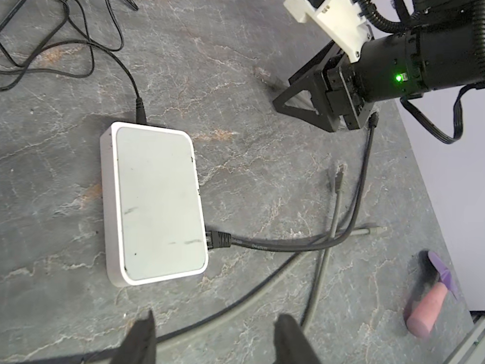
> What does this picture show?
A white rectangular box with black cables plugged into it sits on a grey, stone-patterned surface, with a black robotic gripper at the upper right and some loose grey cables nearby.
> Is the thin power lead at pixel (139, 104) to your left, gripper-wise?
Yes.
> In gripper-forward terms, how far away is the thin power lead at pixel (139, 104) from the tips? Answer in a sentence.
That'd be 0.201 m.
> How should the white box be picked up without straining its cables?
Grip its long sides, clear of the plugs.
